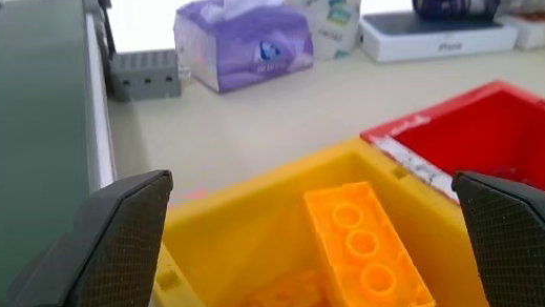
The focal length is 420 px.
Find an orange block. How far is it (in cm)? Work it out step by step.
Pixel: (378, 289)
Edge pixels: (326, 265), (402, 245)
Span in the image = sqrt((402 - 326)**2 + (265 - 245)**2) = 79 px
Real span ~ 3.2 cm
Depth = focal length * real span / span in the image = 420 * 3.2 / 79 = 17.0 cm
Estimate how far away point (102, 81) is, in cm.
29.9
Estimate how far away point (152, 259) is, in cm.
8.9
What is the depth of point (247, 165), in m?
0.325
